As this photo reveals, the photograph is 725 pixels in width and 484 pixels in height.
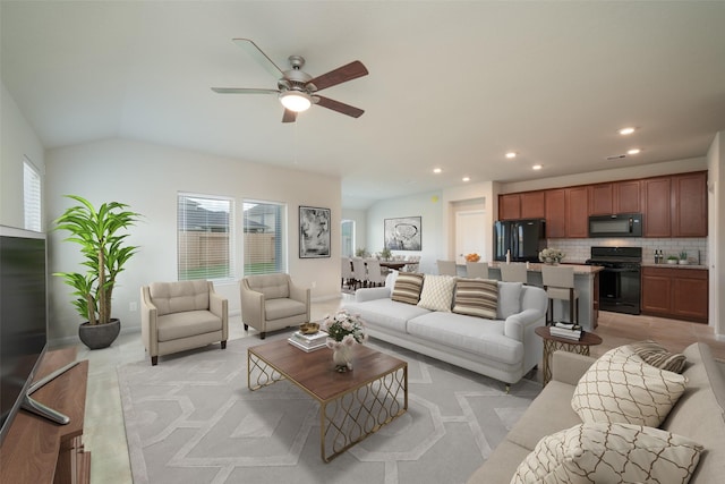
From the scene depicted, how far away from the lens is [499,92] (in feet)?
9.23

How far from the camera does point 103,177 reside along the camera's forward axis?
13.1 feet

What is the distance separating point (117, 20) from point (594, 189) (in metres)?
7.33

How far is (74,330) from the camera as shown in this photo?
380 cm

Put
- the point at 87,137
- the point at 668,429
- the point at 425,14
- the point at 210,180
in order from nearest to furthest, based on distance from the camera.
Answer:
the point at 668,429 → the point at 425,14 → the point at 87,137 → the point at 210,180

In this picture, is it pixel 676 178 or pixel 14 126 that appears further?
pixel 676 178

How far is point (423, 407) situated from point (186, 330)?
2.61 m

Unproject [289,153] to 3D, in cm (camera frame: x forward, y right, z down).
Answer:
(480, -118, -142)

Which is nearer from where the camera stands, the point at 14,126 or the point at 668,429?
the point at 668,429

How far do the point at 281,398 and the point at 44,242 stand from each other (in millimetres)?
1877

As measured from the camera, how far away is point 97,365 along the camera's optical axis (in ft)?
10.2

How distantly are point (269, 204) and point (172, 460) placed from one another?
174 inches

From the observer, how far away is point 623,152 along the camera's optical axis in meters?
4.72

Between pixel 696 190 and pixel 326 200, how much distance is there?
6.42m

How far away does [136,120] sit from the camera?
11.2 feet

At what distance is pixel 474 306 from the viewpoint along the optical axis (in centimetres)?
324

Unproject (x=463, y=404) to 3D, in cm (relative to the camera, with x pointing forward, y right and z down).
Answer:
(239, 81, 130)

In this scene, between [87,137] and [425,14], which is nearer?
[425,14]

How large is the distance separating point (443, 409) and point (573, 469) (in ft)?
5.28

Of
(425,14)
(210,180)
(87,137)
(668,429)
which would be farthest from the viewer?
(210,180)

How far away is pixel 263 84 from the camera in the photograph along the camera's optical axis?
8.79 feet

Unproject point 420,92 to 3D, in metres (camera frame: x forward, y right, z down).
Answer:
(2.81, 0.55, -1.41)

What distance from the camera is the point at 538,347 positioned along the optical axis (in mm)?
2912
